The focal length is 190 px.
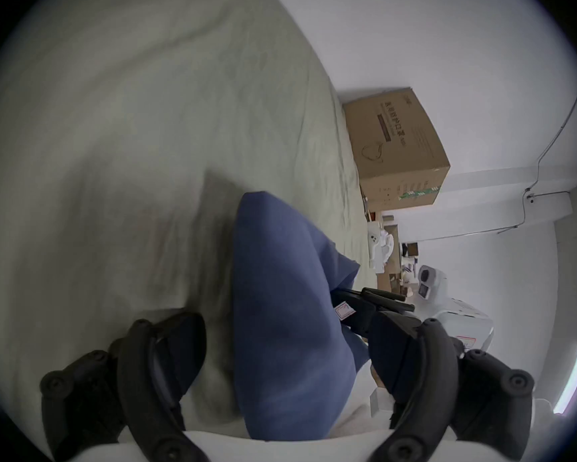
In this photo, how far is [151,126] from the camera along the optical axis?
7.3cm

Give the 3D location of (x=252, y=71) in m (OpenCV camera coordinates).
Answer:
(-0.040, -0.180, 0.162)

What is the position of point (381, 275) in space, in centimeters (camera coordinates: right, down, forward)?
(89.7, 42.9, 167.0)

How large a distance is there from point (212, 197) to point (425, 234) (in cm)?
295.1

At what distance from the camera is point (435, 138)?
71.6 cm

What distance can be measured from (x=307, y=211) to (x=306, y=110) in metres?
0.206

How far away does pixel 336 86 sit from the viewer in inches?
36.17

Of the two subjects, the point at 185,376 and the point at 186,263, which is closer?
the point at 185,376

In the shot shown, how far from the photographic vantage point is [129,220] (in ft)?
0.209

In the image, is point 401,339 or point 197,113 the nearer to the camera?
point 401,339

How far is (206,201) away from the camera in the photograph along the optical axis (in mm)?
105

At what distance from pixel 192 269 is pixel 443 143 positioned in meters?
2.012

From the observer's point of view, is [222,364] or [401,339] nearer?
[401,339]

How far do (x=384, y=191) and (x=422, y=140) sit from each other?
14.44 inches

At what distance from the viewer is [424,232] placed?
7.503 ft

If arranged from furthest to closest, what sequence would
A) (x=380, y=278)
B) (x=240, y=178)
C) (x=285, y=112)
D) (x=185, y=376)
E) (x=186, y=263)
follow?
(x=380, y=278) → (x=285, y=112) → (x=240, y=178) → (x=186, y=263) → (x=185, y=376)

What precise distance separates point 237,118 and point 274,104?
0.091 m

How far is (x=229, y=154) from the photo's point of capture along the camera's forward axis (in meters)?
0.126

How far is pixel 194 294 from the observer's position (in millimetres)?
89

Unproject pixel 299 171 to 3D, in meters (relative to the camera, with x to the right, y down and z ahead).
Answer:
(0.013, -0.075, 0.229)

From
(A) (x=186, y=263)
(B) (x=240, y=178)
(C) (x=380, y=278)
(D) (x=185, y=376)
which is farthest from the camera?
(C) (x=380, y=278)

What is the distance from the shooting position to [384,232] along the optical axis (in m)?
1.025

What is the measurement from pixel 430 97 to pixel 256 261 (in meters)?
1.519
